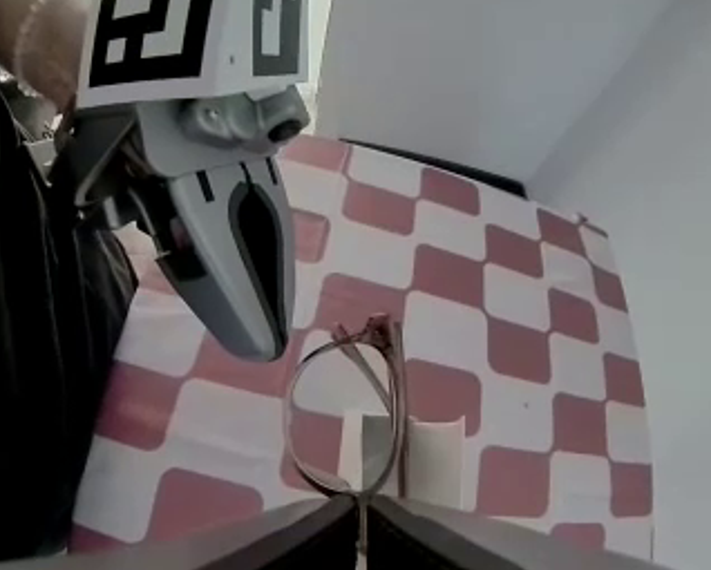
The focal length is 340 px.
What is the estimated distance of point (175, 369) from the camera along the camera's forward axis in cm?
26.0

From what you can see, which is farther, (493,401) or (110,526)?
(493,401)

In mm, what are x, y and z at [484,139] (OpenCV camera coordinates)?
(561, -652, 1400)

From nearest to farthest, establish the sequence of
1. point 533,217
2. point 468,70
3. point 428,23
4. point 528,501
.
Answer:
point 528,501 → point 533,217 → point 428,23 → point 468,70

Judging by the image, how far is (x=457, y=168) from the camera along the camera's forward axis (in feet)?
5.043

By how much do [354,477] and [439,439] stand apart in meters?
0.081

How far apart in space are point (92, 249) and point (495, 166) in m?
1.644

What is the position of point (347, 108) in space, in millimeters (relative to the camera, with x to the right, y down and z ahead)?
(-34, -733, 1335)

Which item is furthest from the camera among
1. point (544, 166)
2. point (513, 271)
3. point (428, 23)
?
point (544, 166)

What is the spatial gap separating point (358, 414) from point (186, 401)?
143mm

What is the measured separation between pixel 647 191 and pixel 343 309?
3.764 feet

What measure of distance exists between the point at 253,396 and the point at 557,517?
319 mm

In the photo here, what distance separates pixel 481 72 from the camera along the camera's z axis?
114.5 cm

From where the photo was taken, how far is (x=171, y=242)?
0.143 m

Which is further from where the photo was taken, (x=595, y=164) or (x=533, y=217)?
(x=595, y=164)

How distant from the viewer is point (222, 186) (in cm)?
14.8

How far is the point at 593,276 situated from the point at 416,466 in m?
0.379

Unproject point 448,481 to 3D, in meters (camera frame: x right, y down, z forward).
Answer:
(0.074, 0.154, 0.233)

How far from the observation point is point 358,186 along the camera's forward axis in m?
0.404

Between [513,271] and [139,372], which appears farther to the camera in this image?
[513,271]

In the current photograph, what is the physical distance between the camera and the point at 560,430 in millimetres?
303

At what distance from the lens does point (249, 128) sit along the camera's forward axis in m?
0.145

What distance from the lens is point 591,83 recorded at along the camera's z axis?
107.9cm
